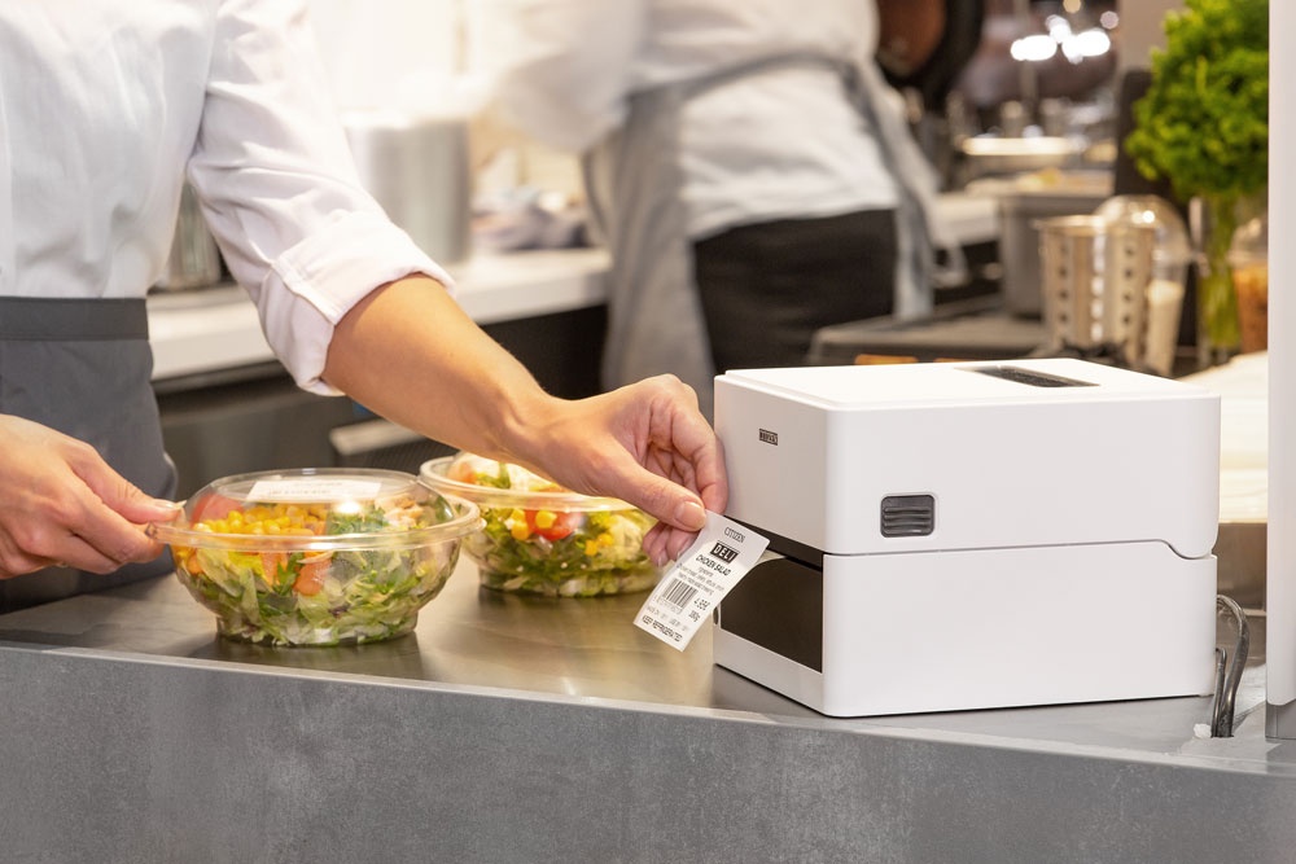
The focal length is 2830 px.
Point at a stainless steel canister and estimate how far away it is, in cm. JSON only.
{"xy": [1097, 286], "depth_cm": 246.9}
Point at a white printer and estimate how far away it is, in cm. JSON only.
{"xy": [971, 534], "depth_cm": 131.7}
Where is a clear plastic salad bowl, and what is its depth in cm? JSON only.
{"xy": [318, 552], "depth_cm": 144.8}
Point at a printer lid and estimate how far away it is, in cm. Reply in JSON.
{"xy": [958, 385], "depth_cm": 134.3}
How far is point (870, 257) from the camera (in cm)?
329.8
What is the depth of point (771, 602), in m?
1.37
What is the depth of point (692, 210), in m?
3.18
